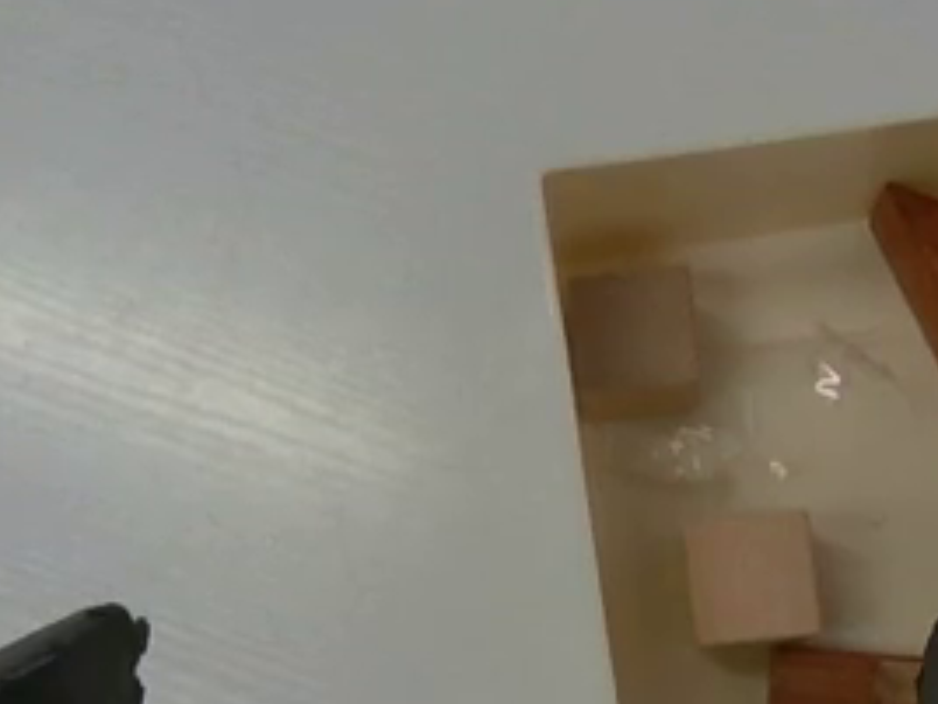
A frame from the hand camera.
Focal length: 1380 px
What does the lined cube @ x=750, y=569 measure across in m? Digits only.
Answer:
0.029
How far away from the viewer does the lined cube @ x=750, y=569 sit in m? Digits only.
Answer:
0.325
